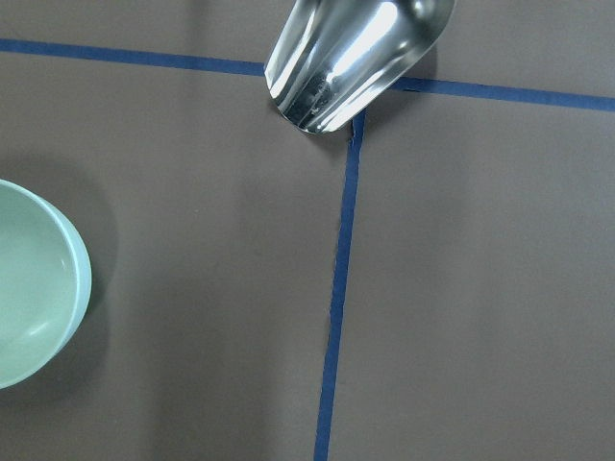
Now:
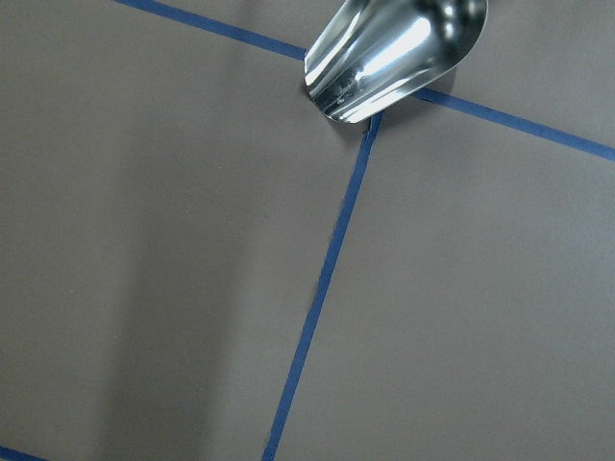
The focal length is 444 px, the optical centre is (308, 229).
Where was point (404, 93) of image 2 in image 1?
[382, 87]
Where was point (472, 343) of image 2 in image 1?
[522, 354]
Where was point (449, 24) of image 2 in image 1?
[417, 2]
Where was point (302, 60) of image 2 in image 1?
[263, 75]
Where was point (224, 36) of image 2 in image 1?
[175, 67]
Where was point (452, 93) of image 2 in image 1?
[437, 77]
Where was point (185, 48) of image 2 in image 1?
[137, 89]
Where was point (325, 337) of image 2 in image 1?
[350, 379]
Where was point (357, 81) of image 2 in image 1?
[329, 84]
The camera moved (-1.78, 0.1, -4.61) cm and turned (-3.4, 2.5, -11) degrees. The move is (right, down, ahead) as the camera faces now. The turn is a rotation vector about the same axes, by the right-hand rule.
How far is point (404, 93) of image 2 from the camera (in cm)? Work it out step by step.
Match in image 1: (382, 87)
Lens distortion: small
Corrected for the turn = (382, 87) rotated by (3.4, -2.5, 11) degrees = (392, 74)
Parallax in y = 74 − 93 = -19 px
Pixels from centre = 74 − 229 = -155 px
Depth = (focal length × move down − pixels from centre × move ahead) / parallax = (444 × 0.1 − (-155) × (-4.61)) / (-19) = (44.4 − 714.55) / (-19) = -670.15 / (-19) = 35.3 cm
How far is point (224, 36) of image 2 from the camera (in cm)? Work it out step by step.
Match in image 1: (175, 67)
Lens distortion: small
Corrected for the turn = (175, 67) rotated by (3.4, -2.5, 11) degrees = (187, 9)
Parallax in x = 187 − 224 = -37 px
Pixels from centre = 187 − 308 = -121 px
Depth = (focal length × move right − pixels from centre × move ahead) / parallax = (444 × (-1.78) − (-121) × (-4.61)) / (-37) = (-790.32 − 557.81) / (-37) = -1348.13 / (-37) = 36.4 cm
